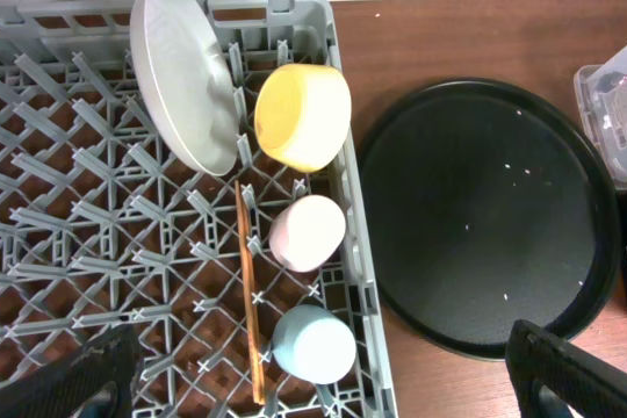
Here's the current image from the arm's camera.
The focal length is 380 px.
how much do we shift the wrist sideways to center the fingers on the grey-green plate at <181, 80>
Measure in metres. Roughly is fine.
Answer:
left: 0.15 metres
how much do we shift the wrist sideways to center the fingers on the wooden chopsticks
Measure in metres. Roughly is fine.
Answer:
left: 0.08 metres
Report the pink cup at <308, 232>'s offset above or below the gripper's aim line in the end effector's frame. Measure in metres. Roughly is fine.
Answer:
down: 0.10 metres
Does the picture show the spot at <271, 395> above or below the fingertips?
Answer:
below
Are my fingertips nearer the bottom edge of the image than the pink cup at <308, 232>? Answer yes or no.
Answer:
yes
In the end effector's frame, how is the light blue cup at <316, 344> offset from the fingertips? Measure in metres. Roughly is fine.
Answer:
left: 0.01 metres, down: 0.18 metres, forward: 0.18 metres
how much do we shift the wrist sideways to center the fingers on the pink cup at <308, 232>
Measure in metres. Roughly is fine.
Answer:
left: 0.02 metres
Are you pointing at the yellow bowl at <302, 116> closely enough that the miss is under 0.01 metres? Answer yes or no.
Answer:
no
